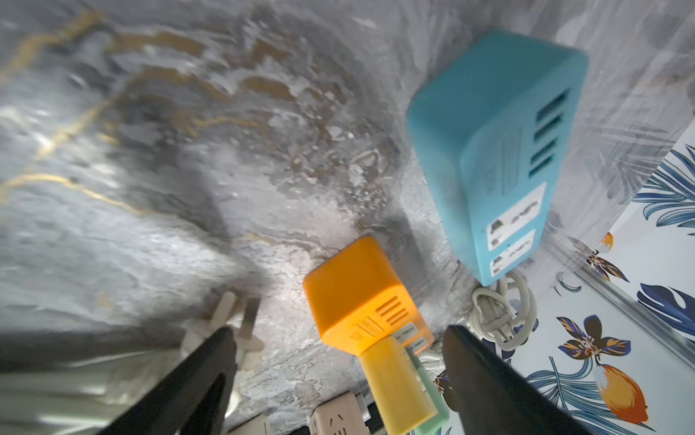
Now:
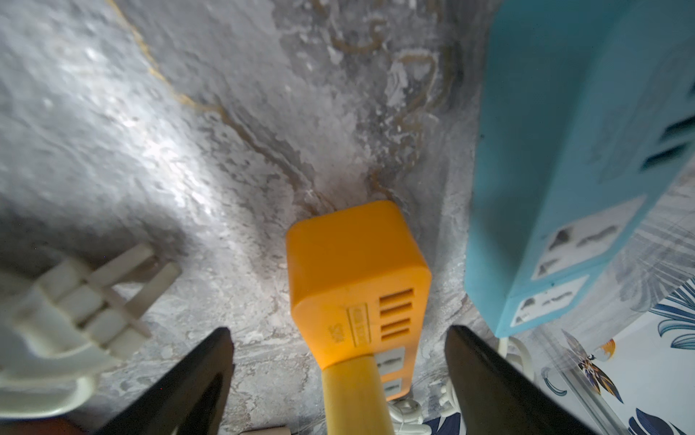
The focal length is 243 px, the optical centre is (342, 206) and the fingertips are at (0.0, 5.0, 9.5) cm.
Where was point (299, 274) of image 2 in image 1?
[317, 315]
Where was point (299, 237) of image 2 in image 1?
[312, 287]
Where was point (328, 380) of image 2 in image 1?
[363, 361]
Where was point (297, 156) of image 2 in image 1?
[305, 235]
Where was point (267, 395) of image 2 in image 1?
[328, 376]
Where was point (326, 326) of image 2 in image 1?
[348, 337]
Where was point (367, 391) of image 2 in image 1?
[392, 361]
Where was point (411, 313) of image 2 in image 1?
[403, 305]
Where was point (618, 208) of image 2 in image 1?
[529, 196]
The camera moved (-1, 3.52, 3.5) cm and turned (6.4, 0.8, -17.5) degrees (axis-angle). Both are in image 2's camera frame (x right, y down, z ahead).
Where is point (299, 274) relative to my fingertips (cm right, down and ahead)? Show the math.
In image 1: (317, 315)
Lens distortion: small, but non-square pixels can throw off triangulation
Depth ≈ 8.0 cm
Right of the camera = (x − centre x) × depth ÷ focal length = (299 − 342) × 8.0 ÷ 243 = -1.4 cm
Down from the camera = (y − centre y) × depth ÷ focal length = (274 − 206) × 8.0 ÷ 243 = 2.2 cm
From the fingertips = (right, down, depth) − fingertips = (-1.4, 2.2, 8.0) − (0.0, 5.0, 9.5) = (-1.4, -2.8, -1.5) cm
Between the fingers? no
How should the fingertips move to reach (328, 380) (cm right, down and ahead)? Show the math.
In image 1: (363, 361)
Lens distortion: small, but non-square pixels can throw off triangulation
Depth ≈ 10.2 cm
Right of the camera ≈ -0.6 cm
Down from the camera ≈ 6.8 cm
From the fingertips = (right, down, depth) − fingertips = (-0.6, 6.8, 10.2) − (0.0, 5.0, 9.5) = (-0.6, 1.8, 0.7) cm
Between the fingers? no
